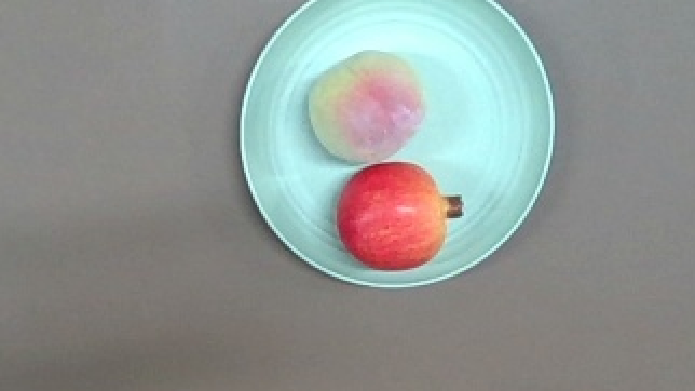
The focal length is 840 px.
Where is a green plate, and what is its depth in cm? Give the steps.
Position in the image: (482, 141)
Edges: (240, 129), (553, 129)
Apparent span = 553 − 240 = 313 px
Physical span ≈ 22.4 cm
Distance from the camera = focal length × physical span / apparent span = 840 × 22.4 / 313 = 60.1 cm
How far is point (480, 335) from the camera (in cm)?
65.9
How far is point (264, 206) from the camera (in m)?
0.610
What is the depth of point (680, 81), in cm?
60.7
